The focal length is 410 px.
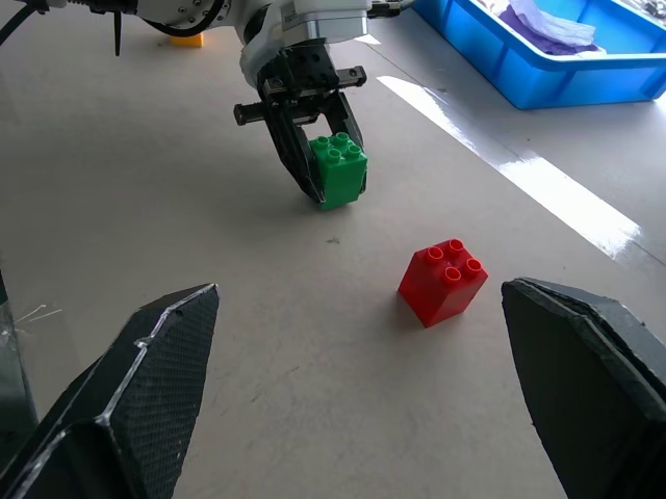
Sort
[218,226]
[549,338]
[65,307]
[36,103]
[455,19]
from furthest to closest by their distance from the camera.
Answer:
[455,19] → [36,103] → [218,226] → [65,307] → [549,338]

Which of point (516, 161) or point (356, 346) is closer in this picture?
point (356, 346)

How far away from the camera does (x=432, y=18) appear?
0.527 m

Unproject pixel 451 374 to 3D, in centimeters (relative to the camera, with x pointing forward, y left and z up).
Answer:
(21.3, -6.5, -6.6)

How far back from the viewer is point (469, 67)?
477mm

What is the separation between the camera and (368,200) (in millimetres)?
299

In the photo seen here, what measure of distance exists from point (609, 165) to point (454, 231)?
8.06 inches

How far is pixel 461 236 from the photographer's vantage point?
0.932 feet

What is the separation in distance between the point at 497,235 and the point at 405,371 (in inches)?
5.24

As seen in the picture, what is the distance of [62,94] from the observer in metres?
0.329

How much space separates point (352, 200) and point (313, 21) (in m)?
0.114

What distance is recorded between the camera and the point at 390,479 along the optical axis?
176 millimetres

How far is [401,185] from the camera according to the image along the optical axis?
0.316m

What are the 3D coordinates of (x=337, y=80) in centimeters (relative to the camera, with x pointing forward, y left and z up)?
(27.3, -0.8, 11.3)

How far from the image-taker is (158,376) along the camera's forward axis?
0.227ft

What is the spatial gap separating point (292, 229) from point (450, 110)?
234mm

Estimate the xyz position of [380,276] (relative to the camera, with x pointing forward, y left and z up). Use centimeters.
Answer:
(25.3, -3.3, -1.7)

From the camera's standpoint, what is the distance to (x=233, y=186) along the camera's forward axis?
28.7cm

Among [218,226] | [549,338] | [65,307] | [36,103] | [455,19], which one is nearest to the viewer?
[549,338]

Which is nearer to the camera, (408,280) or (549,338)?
(549,338)

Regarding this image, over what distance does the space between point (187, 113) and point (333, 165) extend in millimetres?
152

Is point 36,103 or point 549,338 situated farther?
point 36,103

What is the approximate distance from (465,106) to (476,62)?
9.6 centimetres
